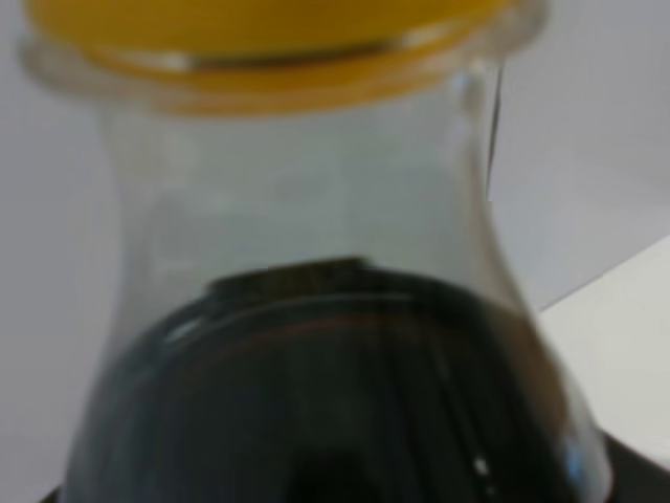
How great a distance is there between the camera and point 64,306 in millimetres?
302

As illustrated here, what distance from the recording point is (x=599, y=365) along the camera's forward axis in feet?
1.663

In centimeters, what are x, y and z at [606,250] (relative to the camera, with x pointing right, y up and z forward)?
(24.7, -0.2, 58.5)

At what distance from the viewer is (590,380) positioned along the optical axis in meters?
0.493

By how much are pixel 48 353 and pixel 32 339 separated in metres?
0.012

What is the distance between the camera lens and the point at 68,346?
311mm

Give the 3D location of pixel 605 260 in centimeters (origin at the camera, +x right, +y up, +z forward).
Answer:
(24.9, -1.1, 59.0)

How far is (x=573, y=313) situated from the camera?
557 millimetres

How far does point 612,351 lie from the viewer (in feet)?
1.698

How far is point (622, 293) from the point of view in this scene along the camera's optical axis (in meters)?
0.574

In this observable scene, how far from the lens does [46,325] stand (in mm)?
298

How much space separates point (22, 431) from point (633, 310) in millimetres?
481

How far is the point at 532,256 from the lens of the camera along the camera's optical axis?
21.39 inches

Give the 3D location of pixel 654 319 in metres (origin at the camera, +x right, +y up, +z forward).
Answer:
(0.274, -0.061, 0.551)
